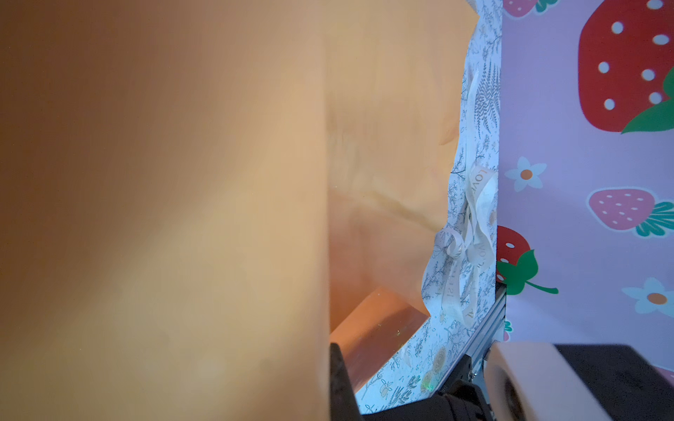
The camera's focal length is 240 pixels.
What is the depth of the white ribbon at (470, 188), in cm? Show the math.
Actual span: about 34.8 cm
Edge pixels: (467, 326), (473, 79)
Apparent span = sqrt((473 - 467)^2 + (326 - 79)^2) = 247 px
Distance = focal length * actual span / apparent span = 240 * 34.8 / 247 = 33.8 cm
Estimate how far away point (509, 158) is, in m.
0.460
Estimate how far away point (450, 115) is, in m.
0.284
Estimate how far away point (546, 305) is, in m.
0.487
